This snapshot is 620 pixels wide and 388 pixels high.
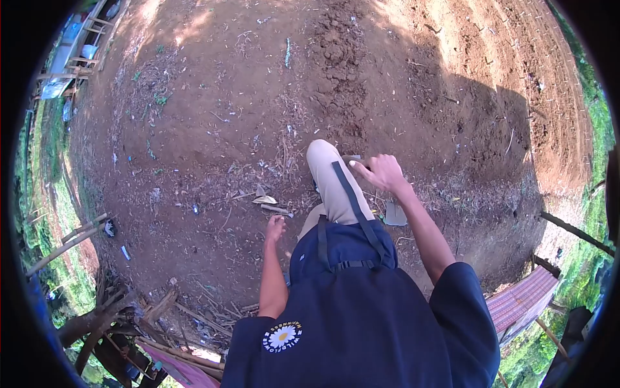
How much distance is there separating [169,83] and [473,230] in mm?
2930

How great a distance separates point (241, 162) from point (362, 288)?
51.55 inches

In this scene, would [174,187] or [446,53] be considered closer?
[446,53]

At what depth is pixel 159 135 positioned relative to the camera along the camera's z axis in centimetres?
117.4

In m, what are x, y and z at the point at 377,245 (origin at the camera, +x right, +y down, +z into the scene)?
(0.154, 0.128, 0.483)

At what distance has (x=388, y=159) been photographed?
472 millimetres

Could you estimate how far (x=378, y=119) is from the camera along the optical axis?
3.857 feet

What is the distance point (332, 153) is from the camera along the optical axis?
0.632 m

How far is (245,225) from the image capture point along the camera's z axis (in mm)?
1449

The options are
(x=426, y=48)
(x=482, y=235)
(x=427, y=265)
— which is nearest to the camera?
(x=427, y=265)

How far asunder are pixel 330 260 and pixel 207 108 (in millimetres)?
1335

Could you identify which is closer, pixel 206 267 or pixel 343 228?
pixel 343 228

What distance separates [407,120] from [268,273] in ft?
4.019

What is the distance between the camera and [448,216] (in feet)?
4.587

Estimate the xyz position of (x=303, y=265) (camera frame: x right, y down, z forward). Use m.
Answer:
(-0.038, 0.184, 0.496)

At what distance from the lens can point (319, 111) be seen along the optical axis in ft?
3.934

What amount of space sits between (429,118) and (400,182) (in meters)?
1.014

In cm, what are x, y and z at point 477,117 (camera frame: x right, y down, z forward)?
(125.2, -61.2, 108.7)

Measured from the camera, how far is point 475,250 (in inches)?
56.81

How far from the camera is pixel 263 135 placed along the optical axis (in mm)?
1295

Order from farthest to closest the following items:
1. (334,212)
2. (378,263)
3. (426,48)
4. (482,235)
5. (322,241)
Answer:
(482,235), (426,48), (334,212), (322,241), (378,263)

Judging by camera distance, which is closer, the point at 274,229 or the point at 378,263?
the point at 378,263

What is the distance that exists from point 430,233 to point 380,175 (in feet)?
0.580
